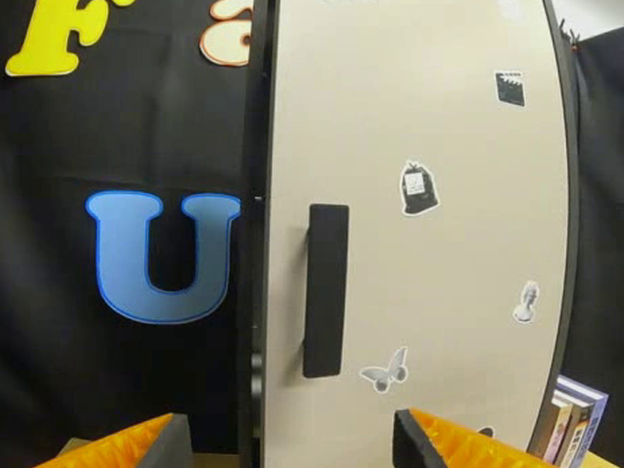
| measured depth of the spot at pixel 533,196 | 415 mm. |
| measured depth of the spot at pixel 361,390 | 370 mm. |
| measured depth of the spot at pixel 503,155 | 401 mm. |
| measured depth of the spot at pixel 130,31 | 821 mm. |
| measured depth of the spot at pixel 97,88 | 798 mm. |
